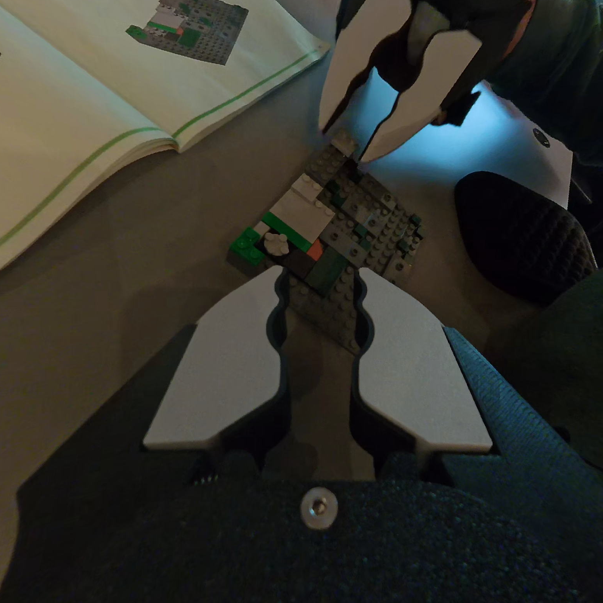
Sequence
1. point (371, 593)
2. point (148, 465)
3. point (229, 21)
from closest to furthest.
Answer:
point (371, 593) → point (148, 465) → point (229, 21)

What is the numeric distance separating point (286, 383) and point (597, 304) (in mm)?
246

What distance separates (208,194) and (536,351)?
0.804ft

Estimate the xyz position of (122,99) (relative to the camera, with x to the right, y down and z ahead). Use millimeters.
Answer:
(-97, -112, 177)

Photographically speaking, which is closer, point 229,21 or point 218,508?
point 218,508

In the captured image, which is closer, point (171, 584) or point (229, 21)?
point (171, 584)

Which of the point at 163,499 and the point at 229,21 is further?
the point at 229,21

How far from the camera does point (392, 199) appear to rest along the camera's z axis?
0.764 feet

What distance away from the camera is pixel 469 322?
0.738 ft

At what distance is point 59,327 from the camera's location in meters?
0.134

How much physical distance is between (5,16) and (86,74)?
0.037 m

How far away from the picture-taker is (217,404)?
7.2 centimetres

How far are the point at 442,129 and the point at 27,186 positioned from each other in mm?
343

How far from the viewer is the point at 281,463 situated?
0.146m

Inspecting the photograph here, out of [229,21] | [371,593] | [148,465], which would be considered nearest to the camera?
[371,593]

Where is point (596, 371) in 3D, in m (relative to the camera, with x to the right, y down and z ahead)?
(0.177, 0.042, 0.174)

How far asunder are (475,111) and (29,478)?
1.610 ft

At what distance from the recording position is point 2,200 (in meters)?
0.133

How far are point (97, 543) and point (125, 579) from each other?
0.034ft

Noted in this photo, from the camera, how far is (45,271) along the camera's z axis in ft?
0.456

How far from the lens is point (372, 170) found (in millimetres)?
245

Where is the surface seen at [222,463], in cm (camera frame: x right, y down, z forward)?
(-1.4, 3.0, 6.0)

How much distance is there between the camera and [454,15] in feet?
0.570
